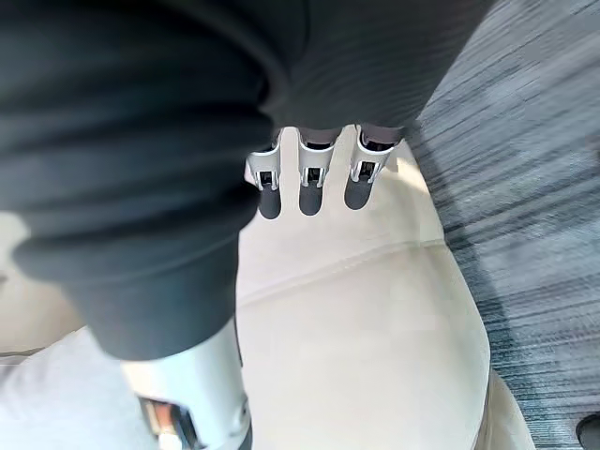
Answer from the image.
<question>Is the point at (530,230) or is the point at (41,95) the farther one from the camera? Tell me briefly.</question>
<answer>The point at (530,230) sits farther back.</answer>
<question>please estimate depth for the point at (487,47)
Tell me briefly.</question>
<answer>The camera is 48.0 cm from the point at (487,47).</answer>
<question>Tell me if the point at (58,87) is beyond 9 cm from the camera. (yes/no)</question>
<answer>no</answer>
